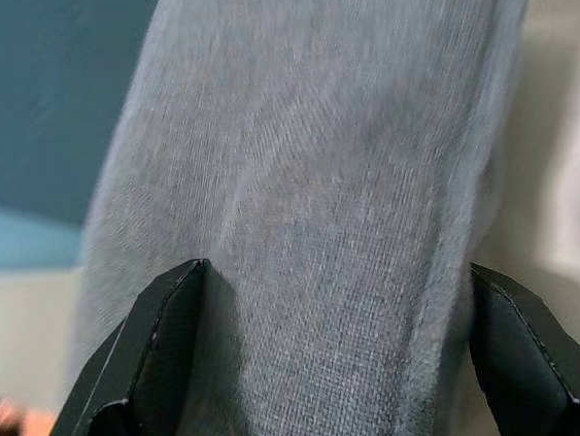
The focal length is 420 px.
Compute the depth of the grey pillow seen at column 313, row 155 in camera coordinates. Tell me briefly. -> It's about 0.098 m away.
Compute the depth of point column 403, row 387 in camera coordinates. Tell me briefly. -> It's about 0.077 m away.
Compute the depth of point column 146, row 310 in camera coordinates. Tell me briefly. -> It's about 0.083 m away.
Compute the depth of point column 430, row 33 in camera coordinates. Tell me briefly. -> It's about 0.096 m away.
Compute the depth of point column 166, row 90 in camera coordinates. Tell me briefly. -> It's about 0.125 m away.
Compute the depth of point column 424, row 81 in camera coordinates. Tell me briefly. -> It's about 0.094 m away.
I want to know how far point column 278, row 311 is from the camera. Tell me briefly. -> I'd estimate 0.089 m.
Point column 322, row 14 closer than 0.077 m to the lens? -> Nope
